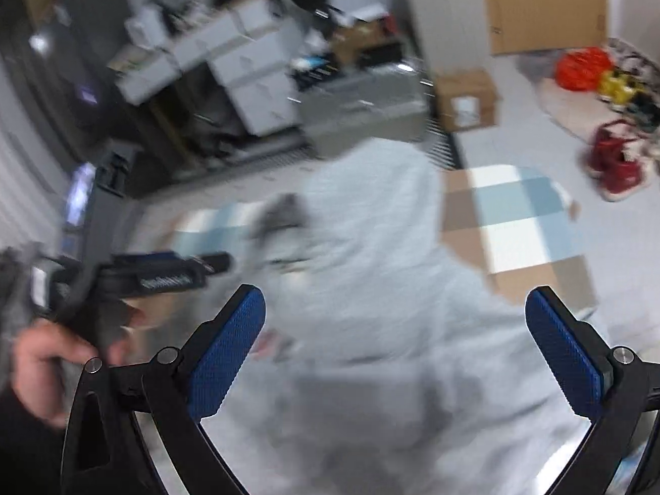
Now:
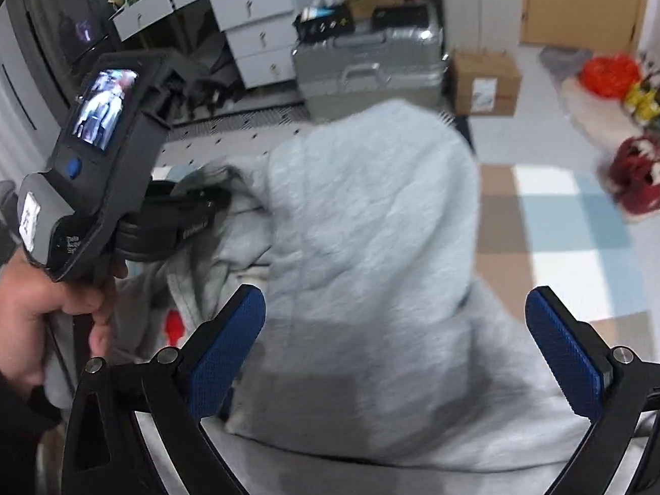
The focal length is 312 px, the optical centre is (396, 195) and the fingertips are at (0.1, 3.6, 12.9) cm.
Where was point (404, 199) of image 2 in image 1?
[387, 209]
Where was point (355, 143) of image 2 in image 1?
[345, 175]
